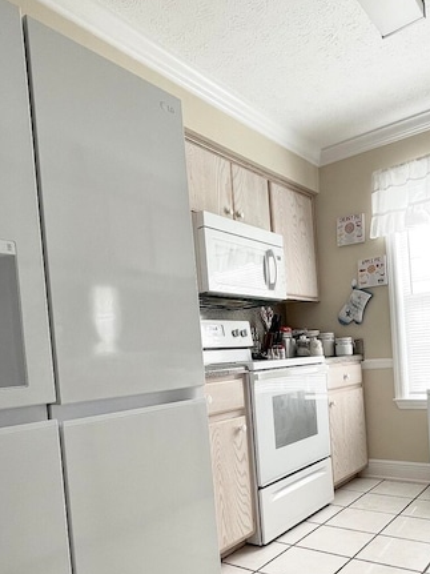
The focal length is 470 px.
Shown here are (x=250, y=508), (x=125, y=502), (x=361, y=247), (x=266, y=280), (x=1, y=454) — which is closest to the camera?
(x=1, y=454)

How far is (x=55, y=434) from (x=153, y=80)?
6.75ft

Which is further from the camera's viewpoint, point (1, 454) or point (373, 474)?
point (373, 474)

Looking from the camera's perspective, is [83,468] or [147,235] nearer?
[83,468]

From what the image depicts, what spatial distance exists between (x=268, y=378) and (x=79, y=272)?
141cm

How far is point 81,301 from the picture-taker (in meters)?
1.23

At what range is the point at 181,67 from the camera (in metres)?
2.75

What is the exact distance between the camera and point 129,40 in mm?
2485

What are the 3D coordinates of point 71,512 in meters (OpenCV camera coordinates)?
(-0.35, 0.56, 1.10)

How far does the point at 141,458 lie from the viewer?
1.28 metres

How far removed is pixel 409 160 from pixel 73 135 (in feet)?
8.84

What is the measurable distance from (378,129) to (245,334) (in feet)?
5.86

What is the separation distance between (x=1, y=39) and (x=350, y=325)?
9.42ft

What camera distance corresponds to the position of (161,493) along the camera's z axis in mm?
1311

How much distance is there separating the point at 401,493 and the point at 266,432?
1250 mm

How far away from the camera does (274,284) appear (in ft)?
9.94

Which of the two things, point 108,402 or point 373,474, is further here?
point 373,474

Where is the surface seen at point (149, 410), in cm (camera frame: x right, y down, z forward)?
(-19, 37, 134)

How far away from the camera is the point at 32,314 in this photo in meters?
1.13

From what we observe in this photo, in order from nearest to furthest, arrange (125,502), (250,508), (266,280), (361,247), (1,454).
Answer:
(1,454) < (125,502) < (250,508) < (266,280) < (361,247)

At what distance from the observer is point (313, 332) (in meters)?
3.46

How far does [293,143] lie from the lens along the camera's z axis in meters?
3.58

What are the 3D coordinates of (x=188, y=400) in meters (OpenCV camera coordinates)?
(-0.08, 0.38, 1.48)
